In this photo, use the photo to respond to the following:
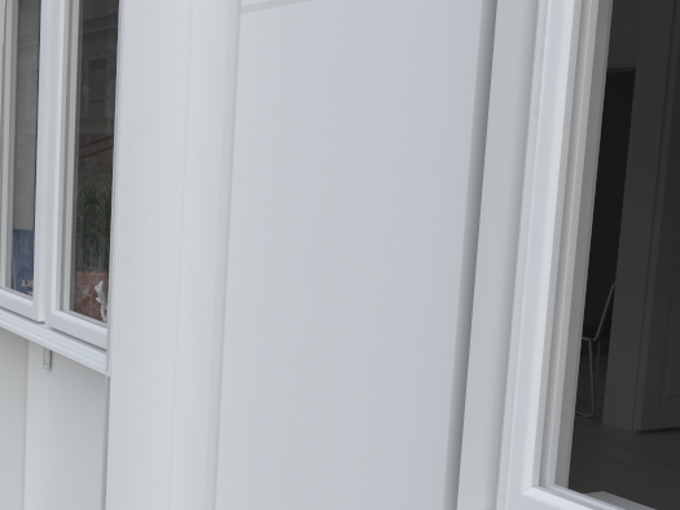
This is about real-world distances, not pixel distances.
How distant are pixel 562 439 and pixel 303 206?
2.47ft

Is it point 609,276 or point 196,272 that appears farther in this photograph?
point 609,276

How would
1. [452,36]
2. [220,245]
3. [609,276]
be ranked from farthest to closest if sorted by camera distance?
[609,276], [220,245], [452,36]

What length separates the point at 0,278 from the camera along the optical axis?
3208mm

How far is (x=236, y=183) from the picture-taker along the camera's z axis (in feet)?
7.49

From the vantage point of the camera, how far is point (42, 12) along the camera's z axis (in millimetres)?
2850

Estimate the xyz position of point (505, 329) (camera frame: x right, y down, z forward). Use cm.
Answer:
(21, 9, 142)

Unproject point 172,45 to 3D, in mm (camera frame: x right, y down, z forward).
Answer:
(-341, -425, 2383)

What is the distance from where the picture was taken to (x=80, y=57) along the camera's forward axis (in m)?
2.69

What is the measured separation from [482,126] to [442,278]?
1.22 feet

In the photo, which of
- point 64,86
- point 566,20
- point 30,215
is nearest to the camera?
point 566,20

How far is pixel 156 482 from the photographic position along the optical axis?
2.44 m

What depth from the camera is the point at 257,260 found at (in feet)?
7.24

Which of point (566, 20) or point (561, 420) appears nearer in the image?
point (566, 20)

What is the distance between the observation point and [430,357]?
174 cm

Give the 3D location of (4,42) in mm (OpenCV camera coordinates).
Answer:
(-915, -578, 3182)

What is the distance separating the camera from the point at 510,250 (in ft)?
4.63

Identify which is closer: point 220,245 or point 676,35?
point 220,245

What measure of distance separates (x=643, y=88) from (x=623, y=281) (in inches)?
40.3

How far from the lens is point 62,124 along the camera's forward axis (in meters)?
2.76

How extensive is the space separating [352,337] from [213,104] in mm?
647

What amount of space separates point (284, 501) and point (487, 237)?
903mm

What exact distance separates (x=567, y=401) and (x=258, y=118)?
963 millimetres
